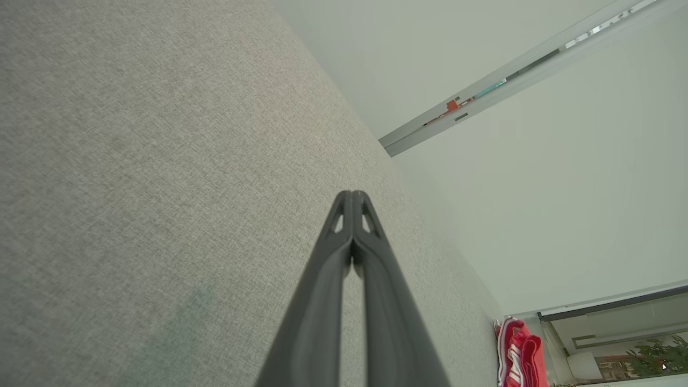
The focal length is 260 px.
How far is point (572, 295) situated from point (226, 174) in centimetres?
138.8

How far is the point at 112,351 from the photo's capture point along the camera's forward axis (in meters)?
0.114

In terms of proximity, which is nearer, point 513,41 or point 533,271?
point 513,41

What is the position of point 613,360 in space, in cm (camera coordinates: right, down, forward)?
(383.3, 248.4, 342.8)

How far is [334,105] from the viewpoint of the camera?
0.367 m

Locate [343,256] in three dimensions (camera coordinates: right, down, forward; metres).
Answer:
(0.000, 0.019, 0.071)

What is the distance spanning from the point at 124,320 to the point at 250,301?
6.6 centimetres

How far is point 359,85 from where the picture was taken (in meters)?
0.704

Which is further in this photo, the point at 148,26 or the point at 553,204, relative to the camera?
the point at 553,204

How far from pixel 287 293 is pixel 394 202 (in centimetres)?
23.1

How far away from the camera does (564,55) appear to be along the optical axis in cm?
57.1

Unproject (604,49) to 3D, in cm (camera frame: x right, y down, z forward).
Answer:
(58.0, -30.3, 54.6)

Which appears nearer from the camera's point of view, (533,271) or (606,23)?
(606,23)

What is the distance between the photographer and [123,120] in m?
0.149

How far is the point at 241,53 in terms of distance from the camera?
255 millimetres

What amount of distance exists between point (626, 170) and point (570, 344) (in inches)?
186.05

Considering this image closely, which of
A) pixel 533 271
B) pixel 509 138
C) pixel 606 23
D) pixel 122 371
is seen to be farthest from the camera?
pixel 533 271

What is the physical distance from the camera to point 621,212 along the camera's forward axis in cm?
76.5

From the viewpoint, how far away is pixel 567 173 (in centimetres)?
73.4

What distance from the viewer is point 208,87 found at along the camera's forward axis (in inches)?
8.10

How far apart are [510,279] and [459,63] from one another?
0.880 meters

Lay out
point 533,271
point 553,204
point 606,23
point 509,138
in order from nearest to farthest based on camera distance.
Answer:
point 606,23 < point 509,138 < point 553,204 < point 533,271

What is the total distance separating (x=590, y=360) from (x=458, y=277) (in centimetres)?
520.9
